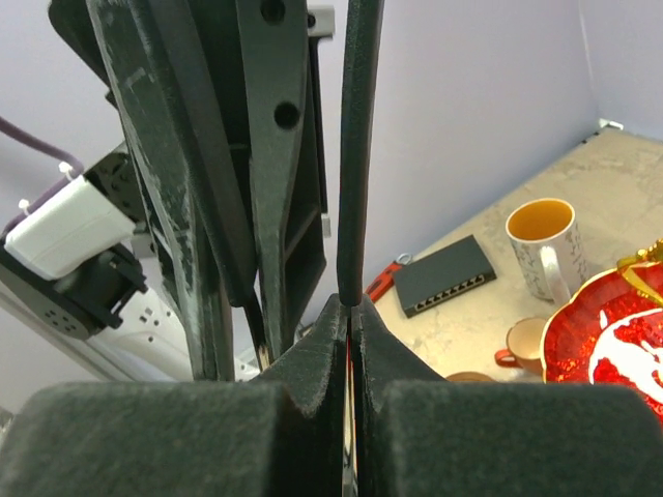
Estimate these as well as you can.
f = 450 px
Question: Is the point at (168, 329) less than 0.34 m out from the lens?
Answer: No

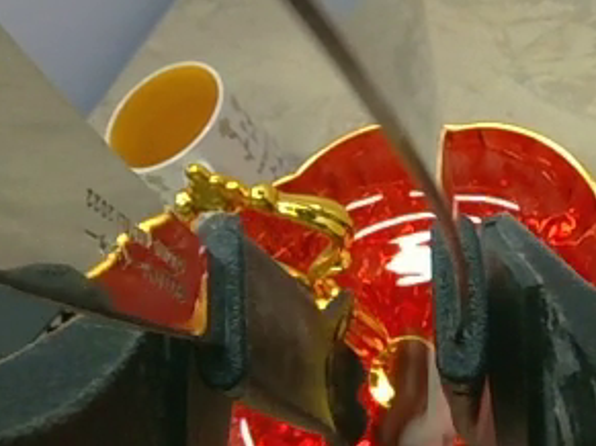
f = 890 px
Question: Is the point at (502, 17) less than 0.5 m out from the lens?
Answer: No

